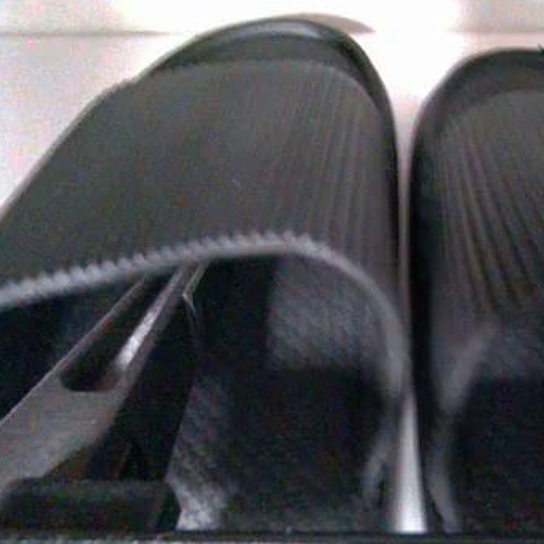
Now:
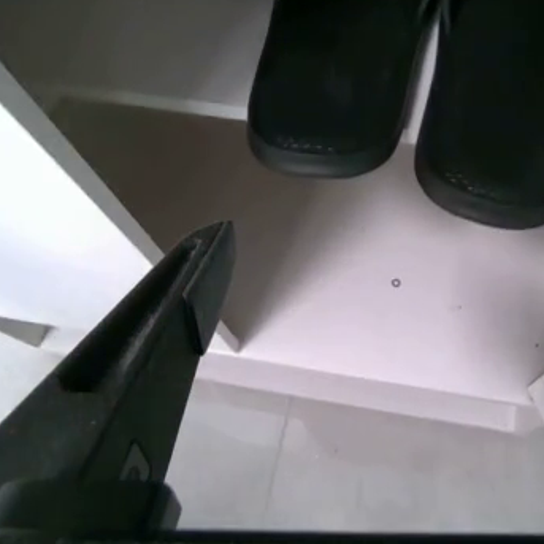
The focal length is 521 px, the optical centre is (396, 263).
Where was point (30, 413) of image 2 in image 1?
on the gripper
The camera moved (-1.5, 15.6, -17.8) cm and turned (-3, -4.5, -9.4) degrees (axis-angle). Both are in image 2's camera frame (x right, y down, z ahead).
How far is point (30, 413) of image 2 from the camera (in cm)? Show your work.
Match in image 1: it moves with the camera, so can't triangulate
Depth by eye ≈ 7.4 cm
